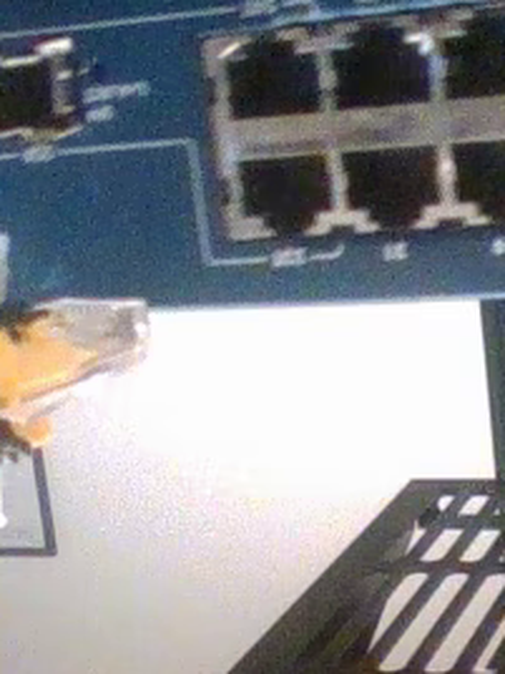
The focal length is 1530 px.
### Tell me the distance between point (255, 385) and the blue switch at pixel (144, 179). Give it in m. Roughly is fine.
3.4 metres

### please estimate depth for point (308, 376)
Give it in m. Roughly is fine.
3.5 metres

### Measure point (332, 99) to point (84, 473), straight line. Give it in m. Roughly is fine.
4.1 metres

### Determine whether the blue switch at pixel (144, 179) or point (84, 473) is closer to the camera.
The blue switch at pixel (144, 179)

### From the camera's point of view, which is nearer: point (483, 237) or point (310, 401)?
Point (483, 237)

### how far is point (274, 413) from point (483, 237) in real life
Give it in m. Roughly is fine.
3.4 metres

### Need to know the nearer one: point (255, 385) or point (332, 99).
Point (332, 99)

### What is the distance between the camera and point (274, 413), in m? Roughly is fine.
3.6 metres

